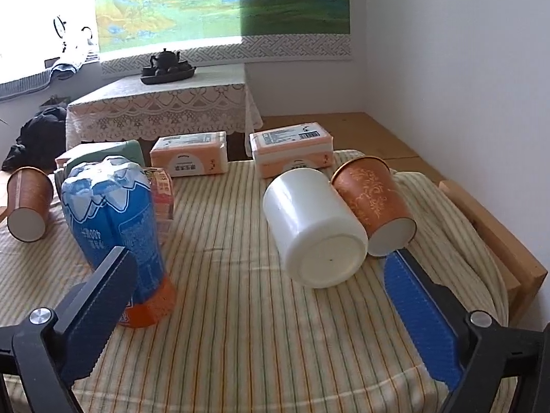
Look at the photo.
Question: Listing them right to left as the camera sees them, which should I name first, the orange cup at (30,190) or the white cup at (319,236)?
Answer: the white cup

Question: After spinning the image half a turn, is the orange cup at (30,190) on the left-hand side?
Answer: no

